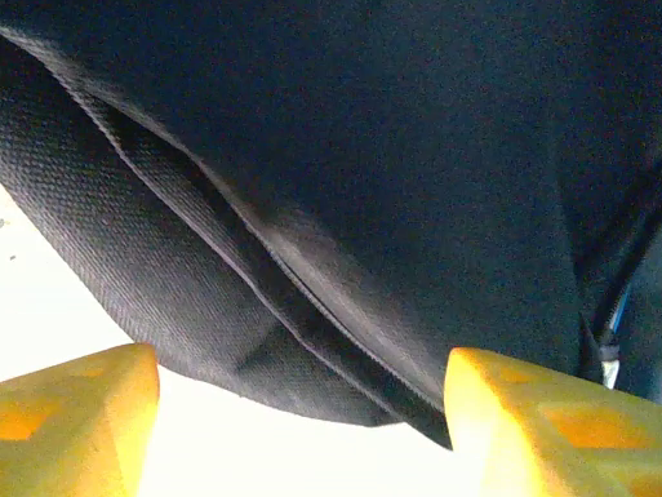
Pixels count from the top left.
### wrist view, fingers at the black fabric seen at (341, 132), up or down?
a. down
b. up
b

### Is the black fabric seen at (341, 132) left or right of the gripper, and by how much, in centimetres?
right: 1.0 cm

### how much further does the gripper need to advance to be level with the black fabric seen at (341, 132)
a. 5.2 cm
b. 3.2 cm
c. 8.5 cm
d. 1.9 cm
a

